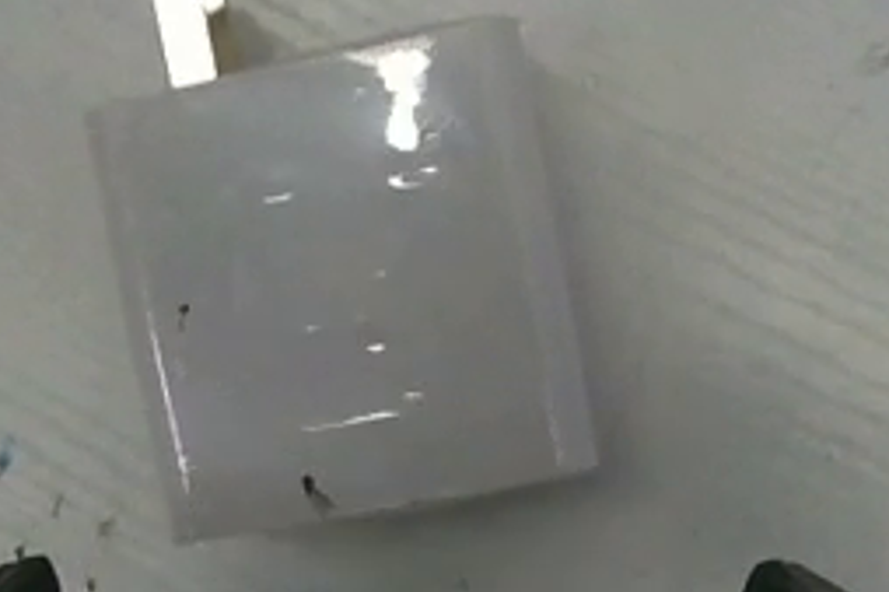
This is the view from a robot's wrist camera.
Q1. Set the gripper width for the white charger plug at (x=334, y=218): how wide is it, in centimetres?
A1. 5.3 cm

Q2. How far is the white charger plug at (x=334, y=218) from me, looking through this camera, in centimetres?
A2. 16.7 cm

